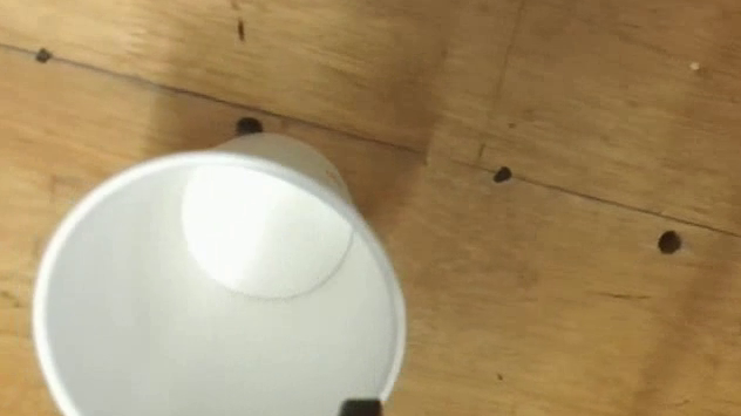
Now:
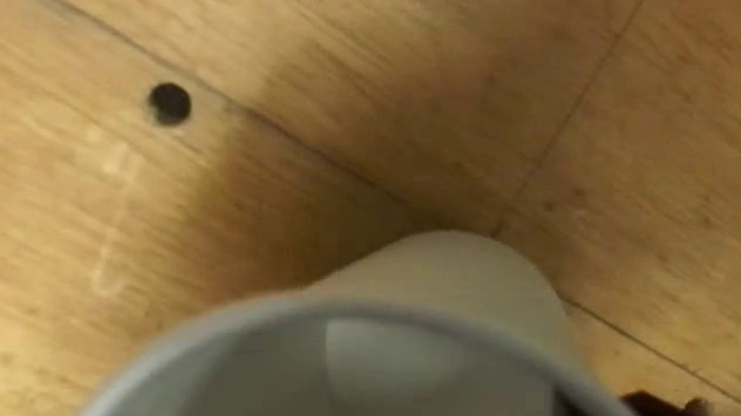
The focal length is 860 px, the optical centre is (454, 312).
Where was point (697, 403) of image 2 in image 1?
[669, 236]
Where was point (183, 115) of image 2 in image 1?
[255, 131]
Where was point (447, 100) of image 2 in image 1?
[419, 75]
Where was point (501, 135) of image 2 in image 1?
[462, 87]
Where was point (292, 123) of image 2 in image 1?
[325, 120]
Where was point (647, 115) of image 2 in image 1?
[561, 42]
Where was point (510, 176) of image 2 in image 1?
[477, 112]
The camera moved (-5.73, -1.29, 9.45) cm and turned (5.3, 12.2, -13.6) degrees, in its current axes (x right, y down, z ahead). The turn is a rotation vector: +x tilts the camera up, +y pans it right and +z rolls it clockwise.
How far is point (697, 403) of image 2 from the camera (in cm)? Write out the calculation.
In image 1: (669, 236)
Lens distortion: small
Without the rotation = (669, 236) rotated by (-5.3, -12.2, 13.6) degrees = (485, 346)
Shift in x = 485 - 697 = -212 px
Pixels from centre = 485 - 454 = 31 px
Depth = (focal length * move right - pixels from centre * move ahead) / shift = (860 * (-5.73) - 31 * 9.45) / (-212) = (-4927.8 - 292.95) / (-212) = -5220.75 / (-212) = 24.6 cm
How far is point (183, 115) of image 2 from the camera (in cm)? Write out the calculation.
In image 1: (255, 131)
Lens distortion: small
Without the rotation = (255, 131) rotated by (-5.3, -12.2, 13.6) degrees = (99, 137)
Shift in x = 99 - 183 = -84 px
Pixels from centre = 99 - 454 = -355 px
Depth = (focal length * move right - pixels from centre * move ahead) / shift = (860 * (-5.73) - (-355) * 9.45) / (-84) = (-4927.8 - (-3354.75)) / (-84) = -1573.05 / (-84) = 18.7 cm
